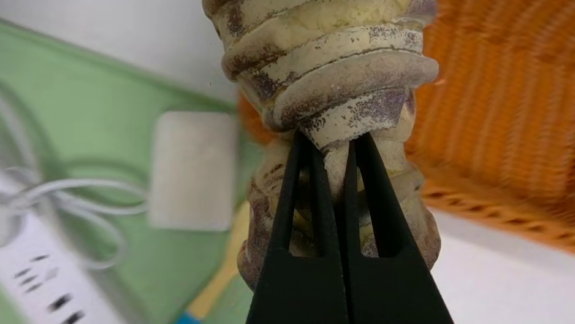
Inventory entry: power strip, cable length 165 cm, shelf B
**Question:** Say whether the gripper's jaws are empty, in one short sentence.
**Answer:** No, the jaws are gripping a ridged object.

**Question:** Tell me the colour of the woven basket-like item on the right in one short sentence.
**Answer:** The woven item is orange.

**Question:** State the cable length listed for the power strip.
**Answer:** 165 cm

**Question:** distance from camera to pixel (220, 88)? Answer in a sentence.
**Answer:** Its depth is about 0.322 metres.

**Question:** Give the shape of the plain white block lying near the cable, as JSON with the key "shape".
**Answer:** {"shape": "rounded rectangle"}

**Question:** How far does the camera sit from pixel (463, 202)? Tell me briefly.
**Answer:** About 0.229 metres from the camera.

